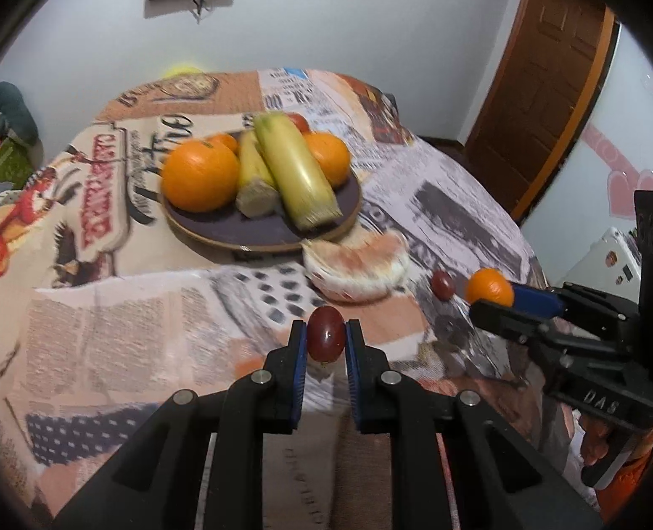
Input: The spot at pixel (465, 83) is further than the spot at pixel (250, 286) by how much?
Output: The distance from the camera to the spot at pixel (465, 83) exceeds that to the spot at pixel (250, 286) by 1.208 m.
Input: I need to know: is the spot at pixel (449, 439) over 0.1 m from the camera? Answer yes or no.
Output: No.
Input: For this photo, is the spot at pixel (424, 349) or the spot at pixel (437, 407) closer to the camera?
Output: Between the spot at pixel (424, 349) and the spot at pixel (437, 407), the one closer to the camera is the spot at pixel (437, 407).
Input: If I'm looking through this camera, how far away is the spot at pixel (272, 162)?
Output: In this image, the depth of the spot at pixel (272, 162) is roughly 0.190 m.
